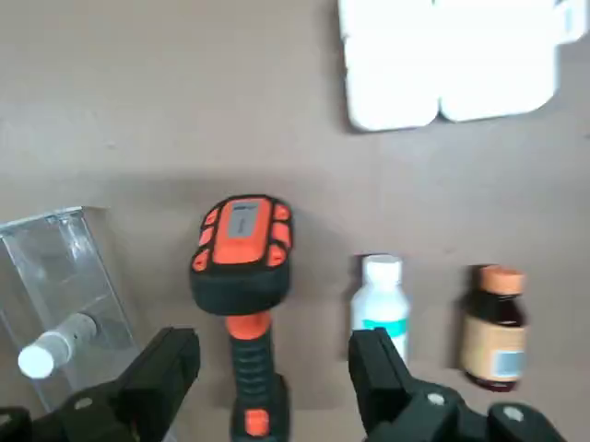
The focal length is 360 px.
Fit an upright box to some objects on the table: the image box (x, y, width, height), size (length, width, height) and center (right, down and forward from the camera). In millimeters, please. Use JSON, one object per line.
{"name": "white plastic container", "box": [18, 313, 79, 66], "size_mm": [25, 24, 59], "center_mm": [-183, 95, 280]}
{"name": "brown bottle", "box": [462, 265, 64, 127], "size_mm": [95, 36, 37], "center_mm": [159, 84, 285]}

